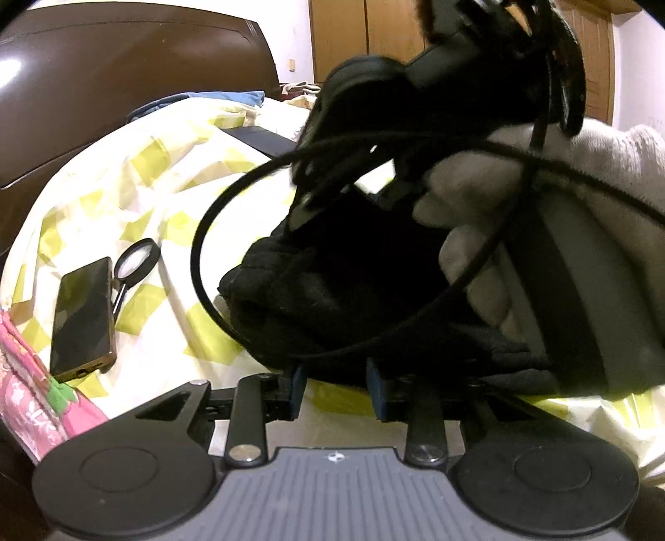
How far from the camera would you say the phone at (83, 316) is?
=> 0.230m.
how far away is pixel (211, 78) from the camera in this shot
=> 0.806m.
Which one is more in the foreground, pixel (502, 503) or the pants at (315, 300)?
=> Pixel (502, 503).
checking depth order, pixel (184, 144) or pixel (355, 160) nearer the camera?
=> Pixel (355, 160).
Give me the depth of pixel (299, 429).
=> 0.164m.
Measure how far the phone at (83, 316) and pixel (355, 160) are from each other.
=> 0.286m.
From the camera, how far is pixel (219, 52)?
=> 0.811m.
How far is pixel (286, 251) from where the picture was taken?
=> 0.215m.
